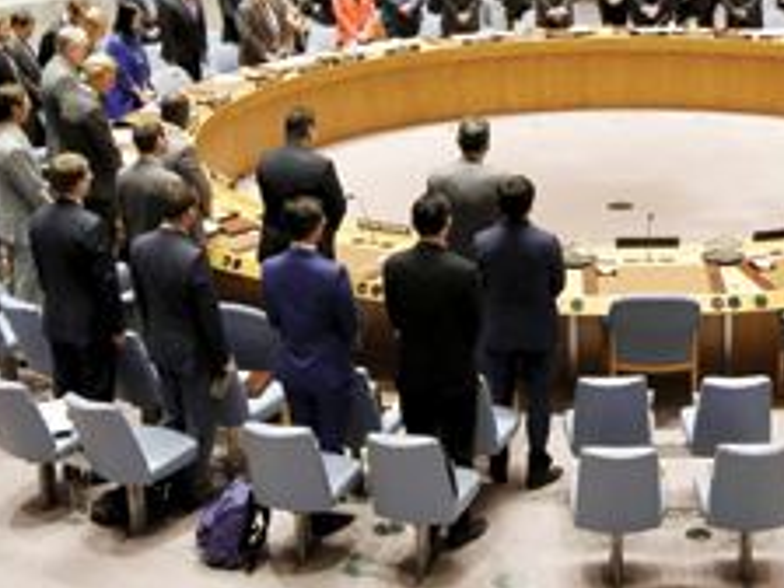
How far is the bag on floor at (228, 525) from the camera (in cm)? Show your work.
Endpoints: (235, 478), (235, 569)
True size ≈ 35.4 cm
Apparent size = 569 - 478 = 91 px
Focal length ≈ 1480 px
Distance = focal length × true size / apparent size = 1480 × 35.4 / 91 = 575.7 cm
